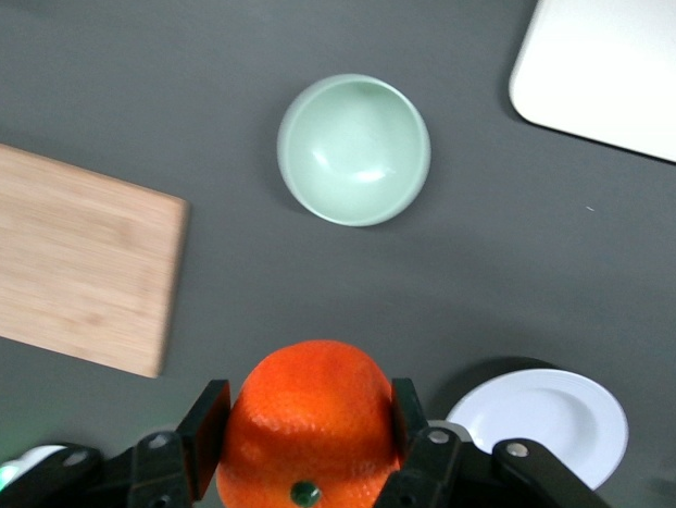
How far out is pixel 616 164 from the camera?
0.431 meters

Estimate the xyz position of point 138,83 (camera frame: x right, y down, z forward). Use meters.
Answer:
(-0.205, -0.176, 0.431)

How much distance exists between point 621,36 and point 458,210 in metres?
0.216

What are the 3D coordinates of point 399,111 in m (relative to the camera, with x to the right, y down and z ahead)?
(0.057, -0.132, 0.392)

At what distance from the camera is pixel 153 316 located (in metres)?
0.503

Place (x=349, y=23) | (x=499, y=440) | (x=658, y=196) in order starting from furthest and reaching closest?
(x=499, y=440) → (x=658, y=196) → (x=349, y=23)

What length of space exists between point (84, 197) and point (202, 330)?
0.201 meters

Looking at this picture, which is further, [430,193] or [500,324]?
[500,324]

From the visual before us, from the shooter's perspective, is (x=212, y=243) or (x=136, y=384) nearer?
(x=212, y=243)

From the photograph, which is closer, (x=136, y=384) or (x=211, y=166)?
(x=211, y=166)

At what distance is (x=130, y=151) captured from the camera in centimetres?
45.4

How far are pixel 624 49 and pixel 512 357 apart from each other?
34.2 centimetres

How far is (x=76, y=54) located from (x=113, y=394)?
41.3cm

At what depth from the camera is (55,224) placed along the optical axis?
0.471 meters

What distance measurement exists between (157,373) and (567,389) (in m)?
0.507

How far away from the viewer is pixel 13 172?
45.5 centimetres

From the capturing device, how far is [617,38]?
392 mm

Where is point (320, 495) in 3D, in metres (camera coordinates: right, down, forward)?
(-0.006, 0.076, 0.132)

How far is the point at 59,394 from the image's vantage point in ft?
1.848

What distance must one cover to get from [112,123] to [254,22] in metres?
0.185

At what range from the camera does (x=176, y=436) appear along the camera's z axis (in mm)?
115

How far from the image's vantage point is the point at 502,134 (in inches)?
16.81

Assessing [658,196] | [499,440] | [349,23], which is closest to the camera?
[349,23]
